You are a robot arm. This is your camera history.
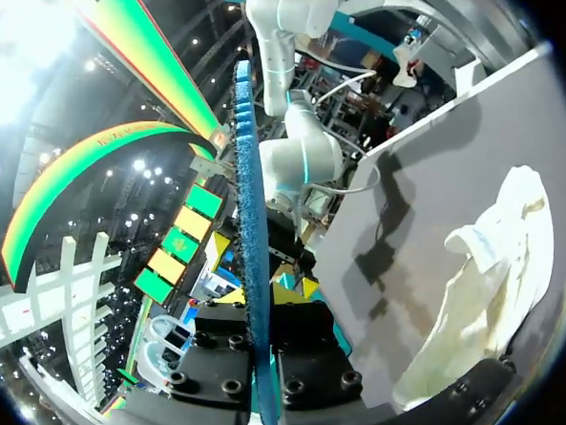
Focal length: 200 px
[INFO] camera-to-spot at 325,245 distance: 0.86 m
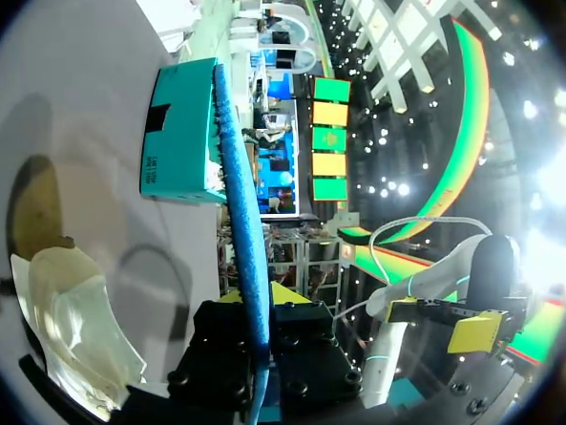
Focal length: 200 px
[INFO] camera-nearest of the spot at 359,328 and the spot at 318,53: the spot at 318,53
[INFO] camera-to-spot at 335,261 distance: 2.33 m
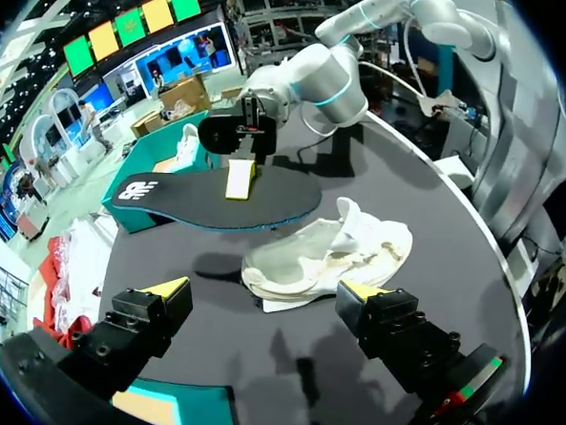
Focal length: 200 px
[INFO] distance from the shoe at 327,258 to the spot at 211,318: 0.23 m
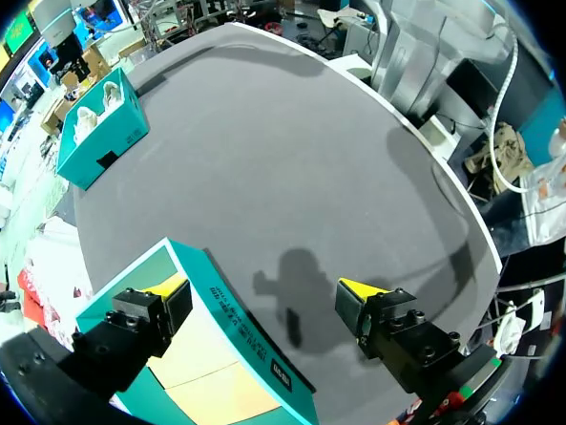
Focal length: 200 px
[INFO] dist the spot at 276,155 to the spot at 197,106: 0.30 m
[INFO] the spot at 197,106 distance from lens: 0.49 m
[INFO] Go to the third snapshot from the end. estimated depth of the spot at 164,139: 0.31 m
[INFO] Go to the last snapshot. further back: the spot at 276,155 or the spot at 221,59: the spot at 221,59
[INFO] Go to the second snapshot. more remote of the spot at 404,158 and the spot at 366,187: the spot at 366,187
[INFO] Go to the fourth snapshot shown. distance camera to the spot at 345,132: 0.45 m
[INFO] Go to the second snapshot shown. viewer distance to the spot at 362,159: 7.31 m
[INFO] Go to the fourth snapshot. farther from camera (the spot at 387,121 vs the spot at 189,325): the spot at 387,121
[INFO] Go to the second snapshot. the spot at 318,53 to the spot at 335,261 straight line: 6.31 m
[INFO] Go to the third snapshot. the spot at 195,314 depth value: 0.31 m
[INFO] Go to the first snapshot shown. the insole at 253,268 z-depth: 0.07 m
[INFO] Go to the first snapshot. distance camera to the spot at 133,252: 5.98 m
